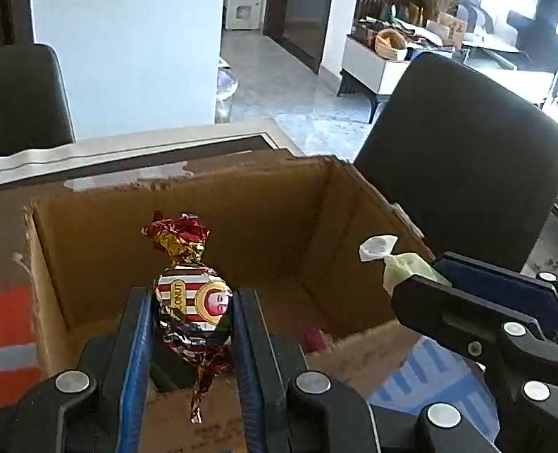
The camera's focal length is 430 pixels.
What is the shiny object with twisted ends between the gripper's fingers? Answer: It is a foil-wrapped candy.
Guess how far the surface at [349, 113] is from the lens. Answer: 248.1cm
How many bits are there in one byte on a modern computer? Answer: Eight bits
camera to the red-and-gold foil-wrapped candy near [193, 301] distance pls Answer: 11.6cm
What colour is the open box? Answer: Brown
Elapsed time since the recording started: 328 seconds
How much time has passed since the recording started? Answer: 328 seconds have passed since the recording started.
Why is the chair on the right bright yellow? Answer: The chair on the right isn't yellow; it is black or very dark.
Which one's nearer, the surface at [106, 263] or the spot near [397, 266]? Answer: the spot near [397, 266]
I want to know how far the open cardboard box near [119, 270] is from the camera. Answer: 30.8cm
